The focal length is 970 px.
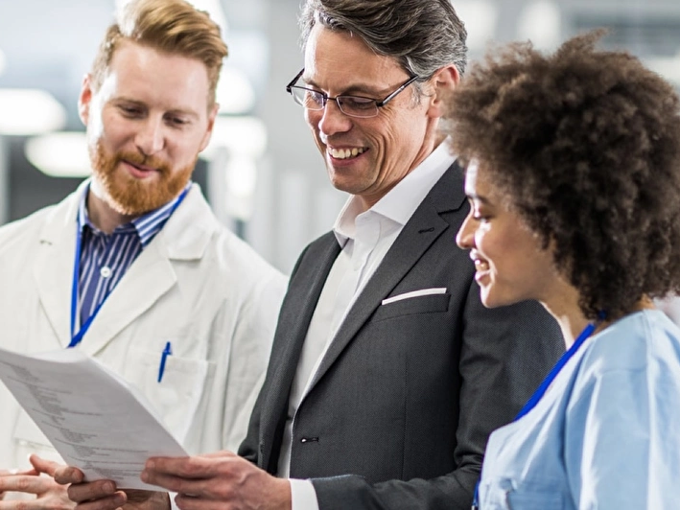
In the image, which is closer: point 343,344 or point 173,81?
point 343,344

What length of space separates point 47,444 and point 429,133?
1.06 m

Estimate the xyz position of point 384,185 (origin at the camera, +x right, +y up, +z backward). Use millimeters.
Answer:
(81, 127, -1762)

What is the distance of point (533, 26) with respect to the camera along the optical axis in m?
4.45

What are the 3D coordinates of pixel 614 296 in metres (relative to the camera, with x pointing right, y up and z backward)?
(0.31, -0.05, -1.10)

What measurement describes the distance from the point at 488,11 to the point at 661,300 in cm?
345

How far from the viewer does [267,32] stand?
4417mm

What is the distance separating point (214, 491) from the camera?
138 centimetres

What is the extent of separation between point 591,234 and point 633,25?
370 centimetres

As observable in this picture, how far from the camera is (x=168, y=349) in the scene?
2138 millimetres

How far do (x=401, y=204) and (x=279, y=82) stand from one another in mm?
2761

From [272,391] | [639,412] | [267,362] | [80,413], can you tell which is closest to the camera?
[639,412]

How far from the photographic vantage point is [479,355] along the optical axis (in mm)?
1481

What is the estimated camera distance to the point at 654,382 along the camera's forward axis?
40.3 inches

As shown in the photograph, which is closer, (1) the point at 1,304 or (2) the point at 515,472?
(2) the point at 515,472

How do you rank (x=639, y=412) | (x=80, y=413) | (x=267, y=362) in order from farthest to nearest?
(x=267, y=362)
(x=80, y=413)
(x=639, y=412)

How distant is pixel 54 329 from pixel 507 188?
4.50ft

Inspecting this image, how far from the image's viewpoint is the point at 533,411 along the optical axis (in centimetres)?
116

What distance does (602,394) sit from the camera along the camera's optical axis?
1.03m

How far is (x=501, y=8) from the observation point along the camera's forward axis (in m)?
4.41

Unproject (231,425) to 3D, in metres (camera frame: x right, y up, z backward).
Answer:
(-0.24, -0.37, -2.13)

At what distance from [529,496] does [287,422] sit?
0.71 metres

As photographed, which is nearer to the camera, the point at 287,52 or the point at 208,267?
the point at 208,267
